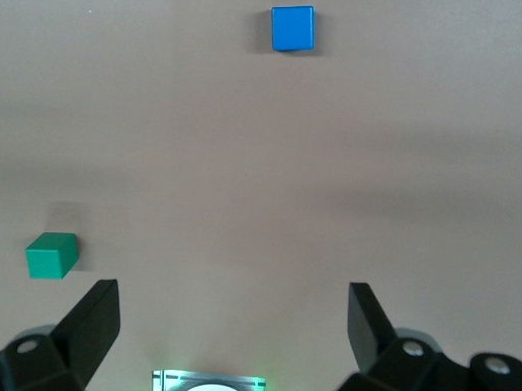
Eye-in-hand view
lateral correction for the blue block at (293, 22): right
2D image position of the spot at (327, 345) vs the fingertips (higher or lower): lower
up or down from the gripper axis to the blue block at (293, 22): up
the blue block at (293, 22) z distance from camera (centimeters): 46
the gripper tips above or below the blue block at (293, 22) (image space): below
